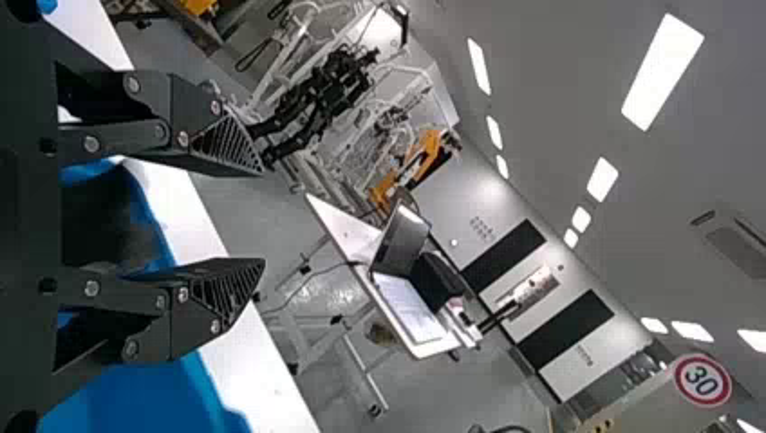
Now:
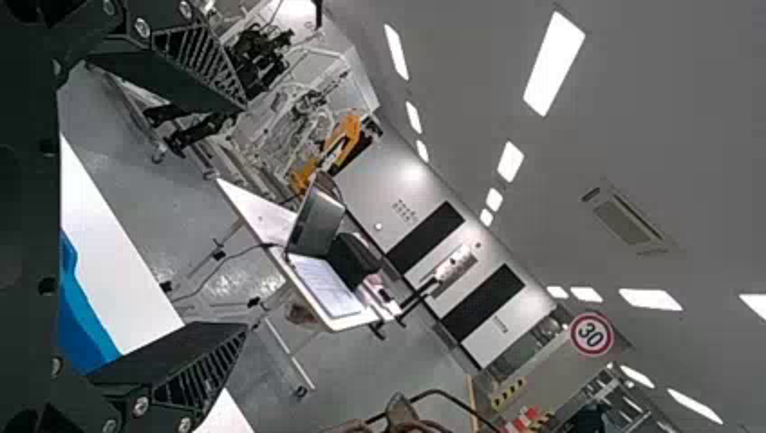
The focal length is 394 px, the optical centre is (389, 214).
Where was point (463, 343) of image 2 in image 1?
[541, 372]
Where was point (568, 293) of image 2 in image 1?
[668, 327]
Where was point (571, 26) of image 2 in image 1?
[687, 27]
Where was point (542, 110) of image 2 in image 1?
[644, 124]
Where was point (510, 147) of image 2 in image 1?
[603, 163]
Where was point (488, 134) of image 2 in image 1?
[579, 150]
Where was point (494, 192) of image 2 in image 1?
[581, 211]
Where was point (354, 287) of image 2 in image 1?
[436, 310]
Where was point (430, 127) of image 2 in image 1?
[511, 141]
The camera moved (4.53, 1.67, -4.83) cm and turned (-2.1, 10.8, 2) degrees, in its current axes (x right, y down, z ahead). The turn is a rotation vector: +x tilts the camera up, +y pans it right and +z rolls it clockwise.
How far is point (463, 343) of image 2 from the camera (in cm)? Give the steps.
Match in image 1: (541, 372)
Lens distortion: small
Corrected for the turn = (541, 372) rotated by (2.1, -10.8, -2) degrees = (464, 344)
Shift in x = 464 − 463 = 1 px, too small to triangulate
Depth ≈ 883.5 cm
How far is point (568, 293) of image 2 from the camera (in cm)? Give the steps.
Match in image 1: (668, 327)
Lens distortion: small
Corrected for the turn = (668, 327) rotated by (2.1, -10.8, -2) degrees = (570, 293)
Shift in x = 570 − 568 = 2 px, too small to triangulate
Depth ≈ 783.7 cm
